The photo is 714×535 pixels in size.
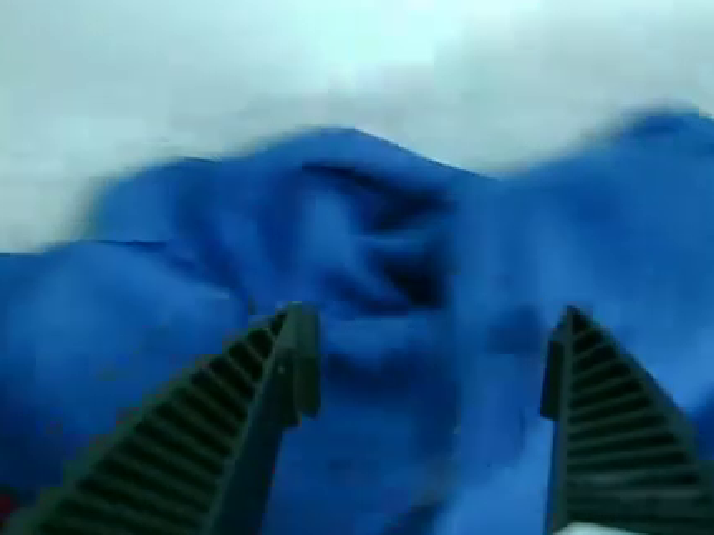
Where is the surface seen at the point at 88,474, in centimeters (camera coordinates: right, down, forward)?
(-3.1, 2.4, 9.0)

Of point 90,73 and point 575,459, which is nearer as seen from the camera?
point 575,459

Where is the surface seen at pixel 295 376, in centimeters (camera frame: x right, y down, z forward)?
(-1.0, 1.8, 12.4)

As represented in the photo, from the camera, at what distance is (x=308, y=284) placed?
166 millimetres

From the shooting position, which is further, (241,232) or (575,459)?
(241,232)

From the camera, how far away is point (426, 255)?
163 mm

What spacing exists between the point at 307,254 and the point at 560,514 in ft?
0.302

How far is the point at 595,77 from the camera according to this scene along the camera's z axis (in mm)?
163

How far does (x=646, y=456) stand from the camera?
0.092 meters

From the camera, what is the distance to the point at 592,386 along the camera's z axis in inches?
4.16

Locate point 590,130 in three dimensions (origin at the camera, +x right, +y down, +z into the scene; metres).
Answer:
(0.053, -0.031, 0.168)

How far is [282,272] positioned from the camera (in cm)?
16.7

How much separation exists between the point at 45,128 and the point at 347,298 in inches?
3.09

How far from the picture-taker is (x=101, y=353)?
16.7 centimetres

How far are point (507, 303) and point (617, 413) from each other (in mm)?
53

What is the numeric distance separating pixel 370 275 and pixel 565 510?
8.6 centimetres

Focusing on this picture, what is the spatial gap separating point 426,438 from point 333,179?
0.061 m

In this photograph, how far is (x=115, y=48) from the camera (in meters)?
0.161

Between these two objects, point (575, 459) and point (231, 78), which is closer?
point (575, 459)

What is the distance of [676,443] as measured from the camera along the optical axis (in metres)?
0.095
